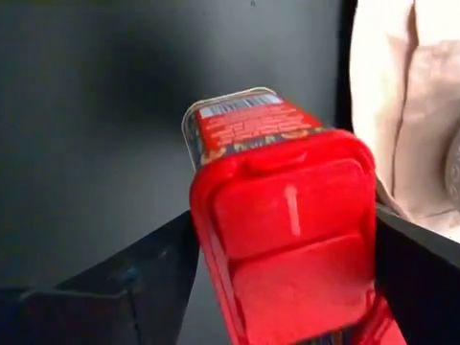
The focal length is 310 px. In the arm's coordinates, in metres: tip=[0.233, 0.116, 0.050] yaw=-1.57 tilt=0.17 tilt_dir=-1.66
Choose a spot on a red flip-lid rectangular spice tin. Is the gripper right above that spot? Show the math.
Red flip-lid rectangular spice tin: at (273, 207)
Spot straight below the gripper: (281, 225)
Offset right in the image ≈ -0.010 m
Offset up in the image ≈ 0.021 m
Image right, in the arm's axes = (cos(yaw), sin(yaw)) = (cos(-1.57), sin(-1.57)) = (0.001, -1.000)
Image up, in the arm's axes = (-sin(yaw), cos(yaw)) = (1.000, 0.001)
Move = offset right * image right + offset up * image up = -0.010 * (0.001, -1.000) + 0.021 * (1.000, 0.001) = (0.021, 0.010) m
New position = tip + move = (0.233, 0.116) + (0.021, 0.010) = (0.254, 0.126) m
Length of the move = sqrt(0.021^2 + 0.010^2) = 0.023 m
Lined up (within 0.02 m)? 0.023 >= 0.02, so no
